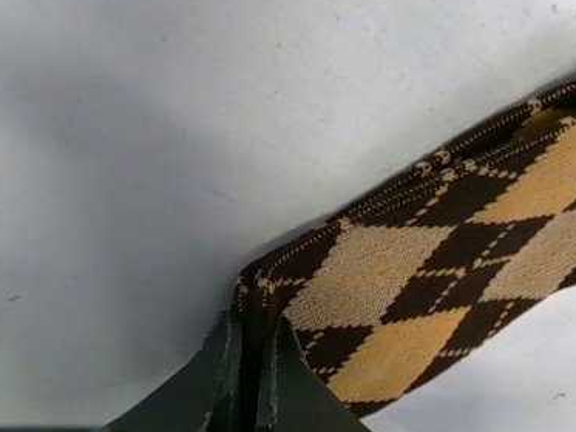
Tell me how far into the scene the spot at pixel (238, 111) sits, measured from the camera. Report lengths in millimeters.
127 mm.
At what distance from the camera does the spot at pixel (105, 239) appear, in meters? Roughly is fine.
0.13 m.
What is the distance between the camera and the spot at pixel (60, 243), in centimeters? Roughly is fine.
12 cm.
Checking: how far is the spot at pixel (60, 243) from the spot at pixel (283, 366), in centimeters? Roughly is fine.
5 cm.
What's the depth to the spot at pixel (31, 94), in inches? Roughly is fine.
4 in.
